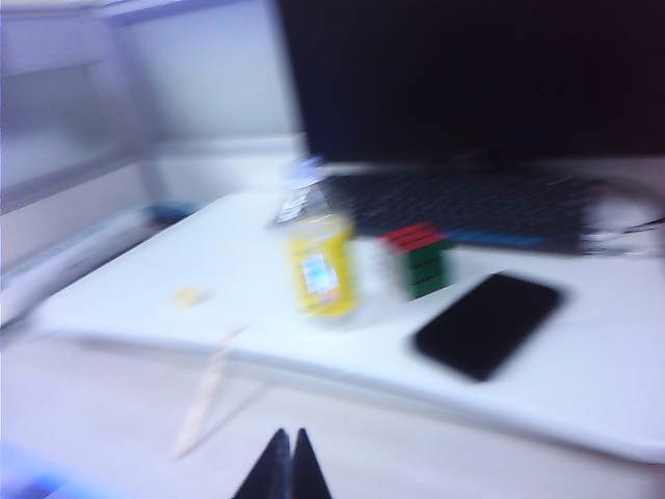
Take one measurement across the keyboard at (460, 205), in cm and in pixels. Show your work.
Real size ≈ 36.1 cm
Endpoints: (330, 195), (586, 216)
Size in the image = √((586 − 330)² + (216 − 195)²) = 257 px
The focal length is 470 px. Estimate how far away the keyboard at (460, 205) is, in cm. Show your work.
Distance from the camera = focal length × real size ÷ size in the image = 470 × 36.1 ÷ 257 = 66.0 cm
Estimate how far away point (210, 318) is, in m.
0.537
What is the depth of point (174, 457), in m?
0.437
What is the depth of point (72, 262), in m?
0.780
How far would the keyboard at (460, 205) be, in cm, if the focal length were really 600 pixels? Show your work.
Distance from the camera = focal length × real size ÷ size in the image = 600 × 36.1 ÷ 257 = 84.3 cm
